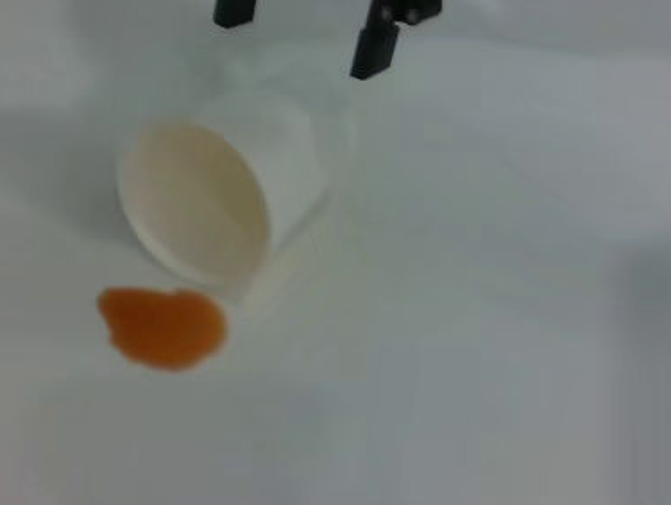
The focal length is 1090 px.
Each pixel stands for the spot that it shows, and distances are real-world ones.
[request] Give me the direct distance from point (510, 24) to point (186, 6). No need to be exact. Reply in plain English.
[reply] Between point (510, 24) and point (186, 6), the distance is 0.18m.
[request] Tell me the distance from the camera to point (192, 196). No need to be exact. Reply in plain English.
[reply] Point (192, 196) lies at roughly 0.43m from the camera.
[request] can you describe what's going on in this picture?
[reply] a pale cup is lying on its side on a whitish surface, with its open end facing the lower left. just below the rim there's an orange blob, which could be a spill or a small object. two black gripper fingertips poke in at the top, and the rest of the surface looks empty.
[request] Give an estimate of the distance between point (364, 502) and the blob @ (167, 328). No need to be exact. Reply in plain English.
[reply] The 3D distance between point (364, 502) and the blob @ (167, 328) comes to 0.10m.
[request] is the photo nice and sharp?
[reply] no, it's pretty blurry
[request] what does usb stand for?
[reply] universal serial bus
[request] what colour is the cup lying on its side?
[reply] white or off-white
